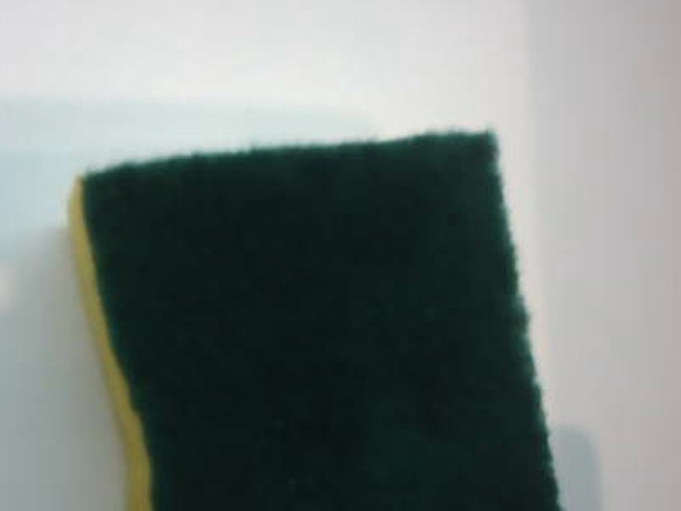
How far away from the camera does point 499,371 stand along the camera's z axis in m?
0.126

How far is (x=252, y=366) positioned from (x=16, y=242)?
0.048m

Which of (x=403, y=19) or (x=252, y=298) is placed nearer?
(x=252, y=298)

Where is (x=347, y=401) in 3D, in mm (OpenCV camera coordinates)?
(1, 22, 115)

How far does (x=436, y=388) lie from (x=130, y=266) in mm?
51

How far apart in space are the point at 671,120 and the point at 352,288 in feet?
0.376

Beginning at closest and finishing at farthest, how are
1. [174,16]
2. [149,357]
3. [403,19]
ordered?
[149,357], [174,16], [403,19]

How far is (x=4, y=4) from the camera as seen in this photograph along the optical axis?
0.134m

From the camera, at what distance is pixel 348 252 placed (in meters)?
0.118

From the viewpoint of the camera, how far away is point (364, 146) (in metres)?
0.124

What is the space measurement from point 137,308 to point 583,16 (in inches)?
5.28

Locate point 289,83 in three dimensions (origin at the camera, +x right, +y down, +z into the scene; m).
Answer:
(-0.010, -0.034, 0.153)

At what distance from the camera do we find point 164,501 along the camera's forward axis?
0.104 metres

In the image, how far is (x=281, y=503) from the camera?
109 mm

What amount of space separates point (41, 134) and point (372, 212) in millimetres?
59

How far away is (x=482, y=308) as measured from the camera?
4.98 inches

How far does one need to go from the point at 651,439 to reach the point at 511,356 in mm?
65

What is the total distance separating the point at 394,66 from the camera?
16.3 cm

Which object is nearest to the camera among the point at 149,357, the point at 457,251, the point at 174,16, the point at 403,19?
the point at 149,357

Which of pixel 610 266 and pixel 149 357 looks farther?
pixel 610 266

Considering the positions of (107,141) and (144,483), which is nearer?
(144,483)

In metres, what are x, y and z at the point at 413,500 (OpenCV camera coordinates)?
(0.011, 0.038, 0.117)

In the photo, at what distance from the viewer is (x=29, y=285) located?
127 mm
